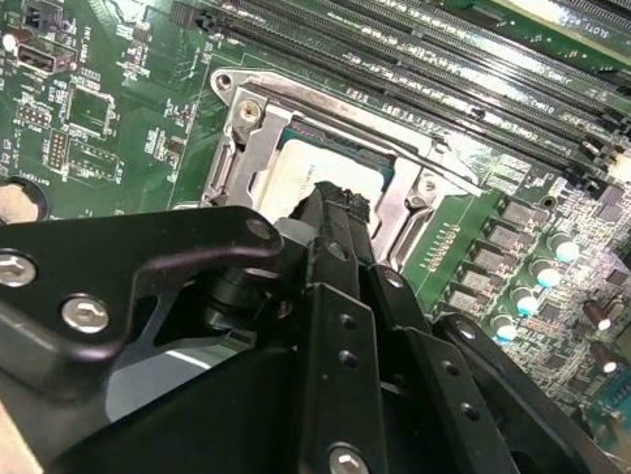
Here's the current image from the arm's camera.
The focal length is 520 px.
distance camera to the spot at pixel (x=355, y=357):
8.4 centimetres.
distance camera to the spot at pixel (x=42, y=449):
6.0 centimetres.
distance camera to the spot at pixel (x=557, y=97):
17.5 centimetres.
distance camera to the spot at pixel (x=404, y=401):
9.0 centimetres.
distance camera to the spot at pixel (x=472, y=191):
19.3 centimetres.
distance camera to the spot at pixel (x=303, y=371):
7.7 centimetres.
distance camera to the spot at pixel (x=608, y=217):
19.4 centimetres.
